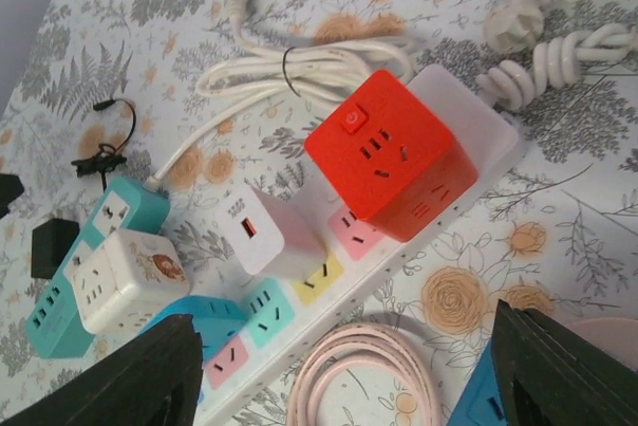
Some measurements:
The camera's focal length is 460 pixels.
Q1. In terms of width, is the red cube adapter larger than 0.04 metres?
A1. Yes

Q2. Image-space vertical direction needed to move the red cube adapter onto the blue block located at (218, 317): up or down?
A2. Down

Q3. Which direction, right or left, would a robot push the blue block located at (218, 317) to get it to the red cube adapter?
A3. Right

